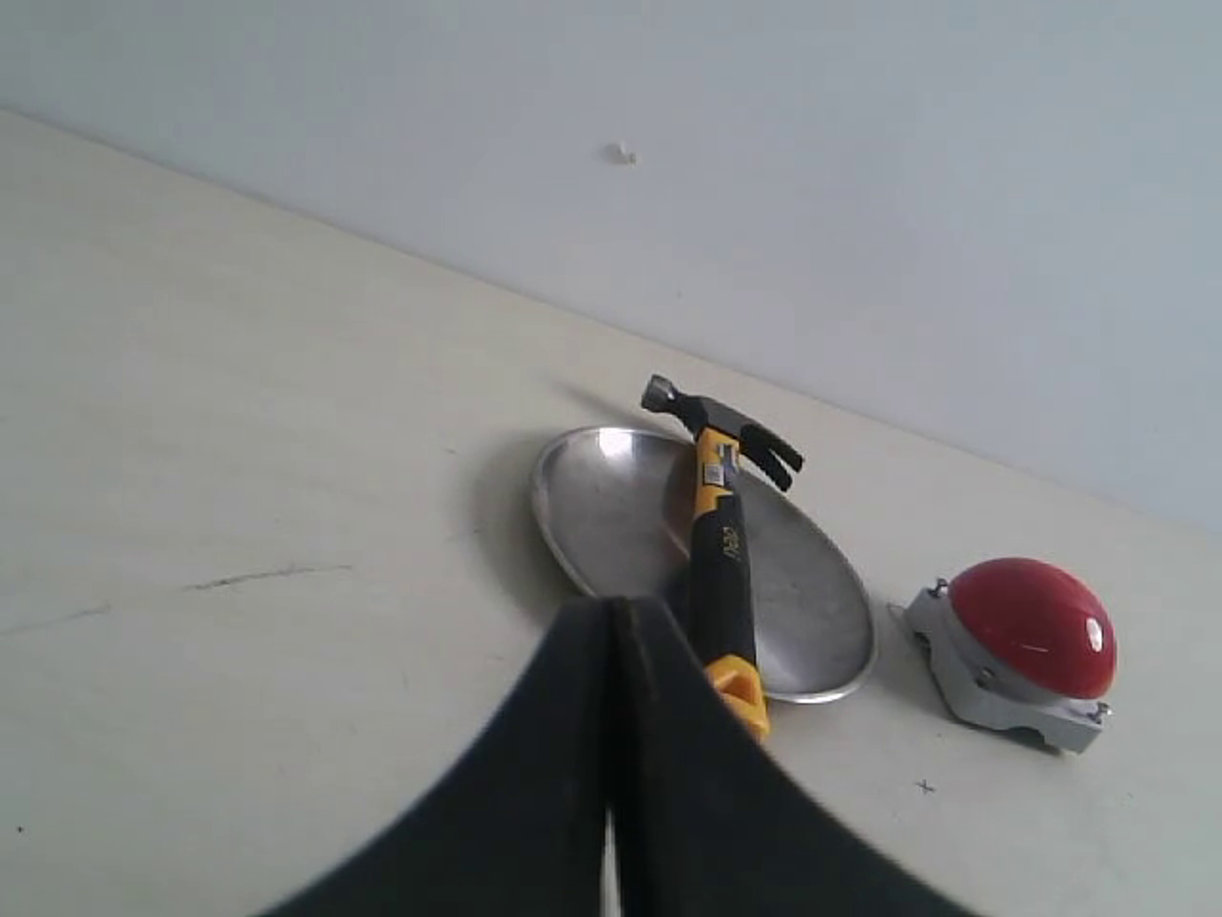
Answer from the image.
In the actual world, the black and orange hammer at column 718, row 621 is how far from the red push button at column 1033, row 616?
roughly 7.6 inches

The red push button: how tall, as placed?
It's 2.8 inches tall.

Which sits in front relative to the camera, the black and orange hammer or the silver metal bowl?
The black and orange hammer, it seems.

